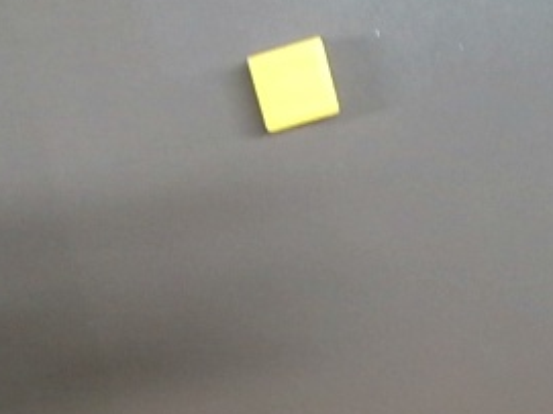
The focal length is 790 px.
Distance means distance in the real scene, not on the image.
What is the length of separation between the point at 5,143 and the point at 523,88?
37.4cm

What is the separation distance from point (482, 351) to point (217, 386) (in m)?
0.209

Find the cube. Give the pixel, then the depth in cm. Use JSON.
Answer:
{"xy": [292, 84], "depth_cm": 53.2}

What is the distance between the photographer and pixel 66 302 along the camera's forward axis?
60.6cm

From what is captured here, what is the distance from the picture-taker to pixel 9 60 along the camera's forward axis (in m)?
0.578

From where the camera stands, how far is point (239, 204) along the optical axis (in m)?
0.589

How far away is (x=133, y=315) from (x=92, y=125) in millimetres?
145

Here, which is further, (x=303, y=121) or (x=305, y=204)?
(x=305, y=204)

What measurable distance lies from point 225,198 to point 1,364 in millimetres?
225

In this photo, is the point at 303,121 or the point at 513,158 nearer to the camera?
the point at 303,121

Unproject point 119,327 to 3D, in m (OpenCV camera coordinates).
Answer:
(-0.122, 0.094, 0.608)

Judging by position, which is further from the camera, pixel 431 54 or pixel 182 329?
pixel 182 329

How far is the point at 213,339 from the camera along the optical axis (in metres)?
0.607

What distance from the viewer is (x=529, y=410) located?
1.994 ft

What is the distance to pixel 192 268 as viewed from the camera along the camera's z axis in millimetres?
598

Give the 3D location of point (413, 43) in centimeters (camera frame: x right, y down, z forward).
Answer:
(9.5, -11.1, 56.7)

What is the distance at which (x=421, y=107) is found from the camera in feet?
1.880

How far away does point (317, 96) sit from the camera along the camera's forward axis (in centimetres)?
53.1
